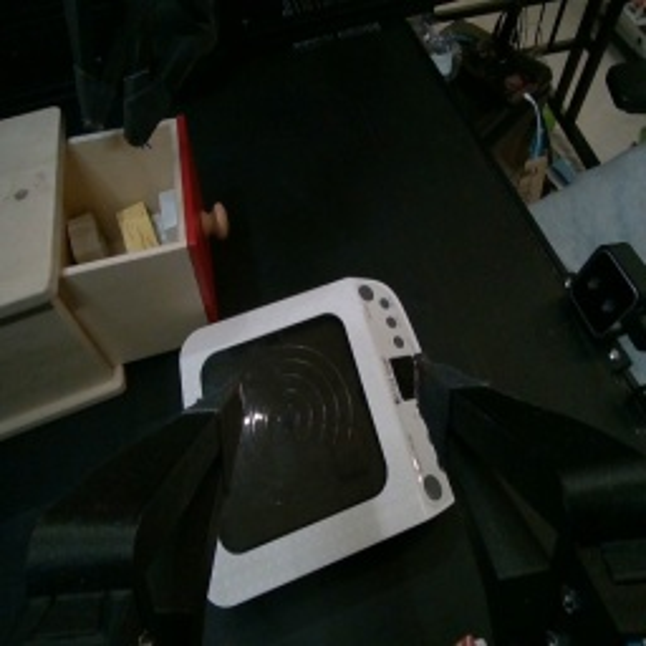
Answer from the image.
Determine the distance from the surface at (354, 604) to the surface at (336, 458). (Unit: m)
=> Around 0.077 meters.
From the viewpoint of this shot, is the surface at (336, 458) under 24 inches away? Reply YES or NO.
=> YES.
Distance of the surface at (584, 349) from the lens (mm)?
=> Around 351 millimeters.
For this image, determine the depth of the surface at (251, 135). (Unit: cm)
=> Around 49.0 centimeters.
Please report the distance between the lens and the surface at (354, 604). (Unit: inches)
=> Around 10.8 inches.
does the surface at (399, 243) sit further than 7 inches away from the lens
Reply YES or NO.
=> YES.
